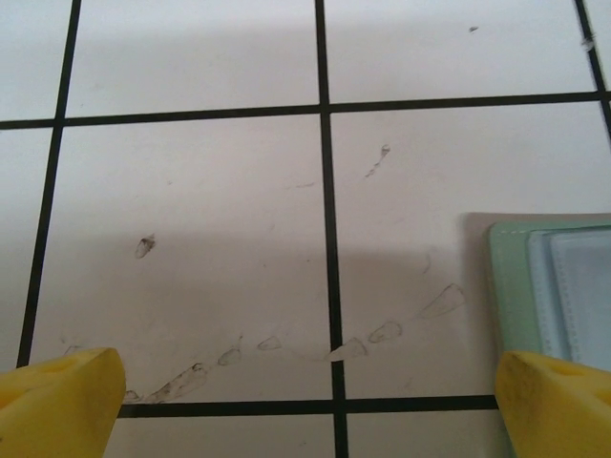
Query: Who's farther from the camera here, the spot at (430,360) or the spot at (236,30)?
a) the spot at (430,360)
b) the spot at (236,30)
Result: b
